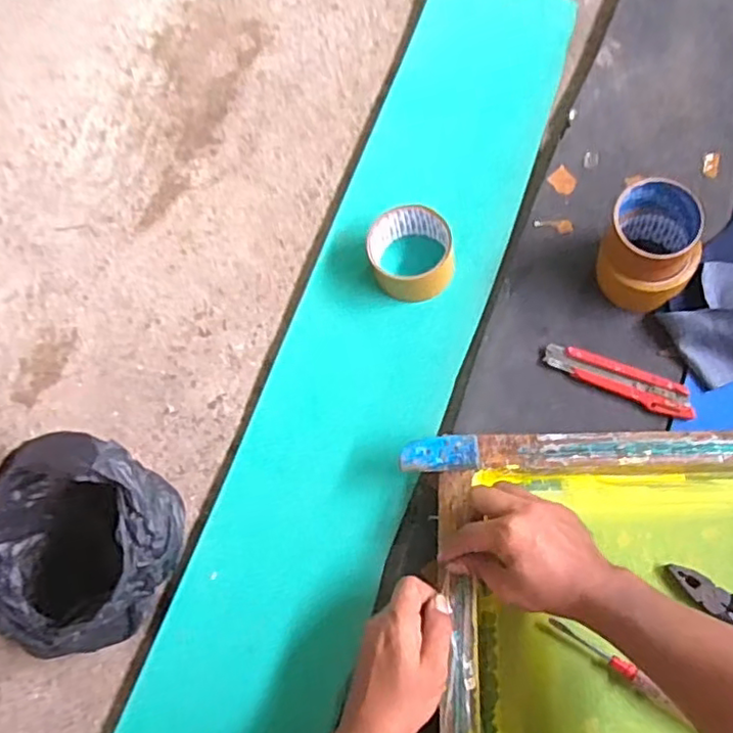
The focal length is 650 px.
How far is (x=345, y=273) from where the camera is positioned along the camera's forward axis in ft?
2.267

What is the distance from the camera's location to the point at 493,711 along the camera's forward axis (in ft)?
1.686

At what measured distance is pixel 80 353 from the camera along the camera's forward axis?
73.6 cm

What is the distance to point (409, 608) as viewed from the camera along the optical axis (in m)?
0.498

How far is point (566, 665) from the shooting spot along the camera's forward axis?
516 mm

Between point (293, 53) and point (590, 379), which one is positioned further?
point (293, 53)

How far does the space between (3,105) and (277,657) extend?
28.51 inches

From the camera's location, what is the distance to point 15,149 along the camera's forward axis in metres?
0.858

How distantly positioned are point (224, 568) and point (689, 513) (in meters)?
0.430

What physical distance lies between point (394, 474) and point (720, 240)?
1.366 feet

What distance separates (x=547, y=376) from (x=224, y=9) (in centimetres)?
62.0

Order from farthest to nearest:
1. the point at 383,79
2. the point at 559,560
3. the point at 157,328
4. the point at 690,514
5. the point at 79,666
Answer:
the point at 383,79
the point at 157,328
the point at 79,666
the point at 690,514
the point at 559,560

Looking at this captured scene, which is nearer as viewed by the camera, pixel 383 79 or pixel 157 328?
pixel 157 328

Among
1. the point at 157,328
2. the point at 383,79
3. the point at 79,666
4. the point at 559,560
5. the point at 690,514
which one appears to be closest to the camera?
the point at 559,560

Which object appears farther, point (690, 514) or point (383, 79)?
point (383, 79)

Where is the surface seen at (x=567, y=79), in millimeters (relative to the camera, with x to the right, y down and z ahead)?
(236, -318, 752)

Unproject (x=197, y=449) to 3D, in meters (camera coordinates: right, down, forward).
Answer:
(-0.158, 0.088, 0.672)

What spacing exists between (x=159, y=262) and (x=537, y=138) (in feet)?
1.419

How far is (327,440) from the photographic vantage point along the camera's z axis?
638mm

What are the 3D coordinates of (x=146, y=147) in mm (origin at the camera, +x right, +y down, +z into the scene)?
(-239, -241, 832)

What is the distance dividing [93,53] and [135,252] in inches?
11.28

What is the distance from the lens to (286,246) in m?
0.747

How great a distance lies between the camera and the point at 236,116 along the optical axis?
82.8cm
